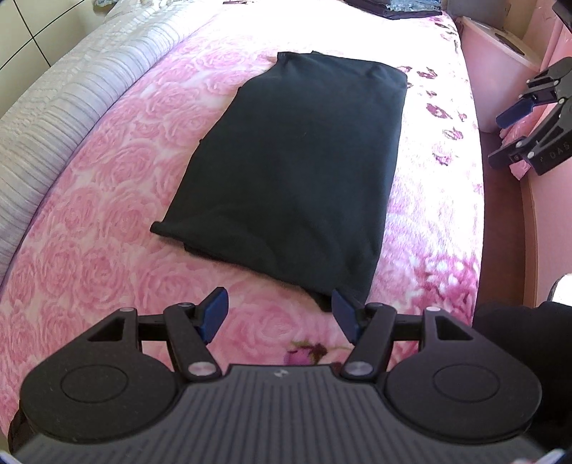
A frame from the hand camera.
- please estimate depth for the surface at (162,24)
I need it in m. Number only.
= 0.513
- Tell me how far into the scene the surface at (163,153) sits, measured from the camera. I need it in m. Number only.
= 0.437
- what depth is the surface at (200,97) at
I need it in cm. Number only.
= 46.5
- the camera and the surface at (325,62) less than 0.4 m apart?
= No
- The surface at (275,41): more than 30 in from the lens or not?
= No
